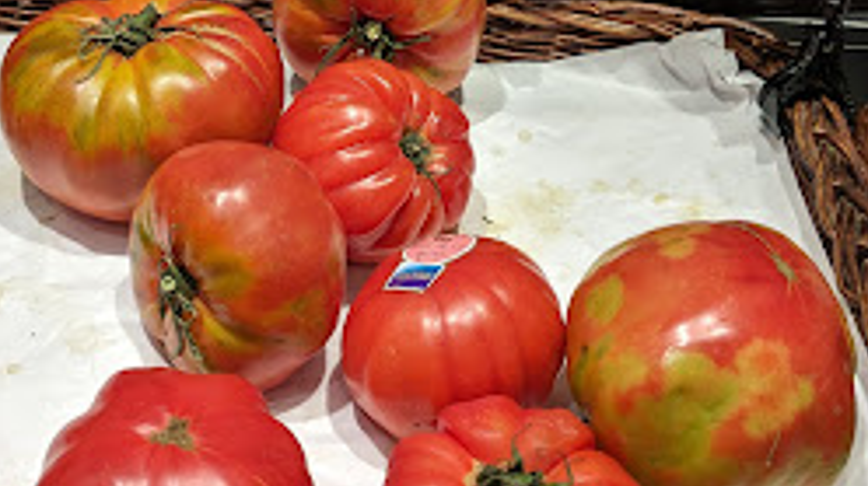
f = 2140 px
How wide should I open the fingers to get around the small round tomato at pixel (236, 260)?
[1] 9 centimetres [2] 5 centimetres
=> [1]
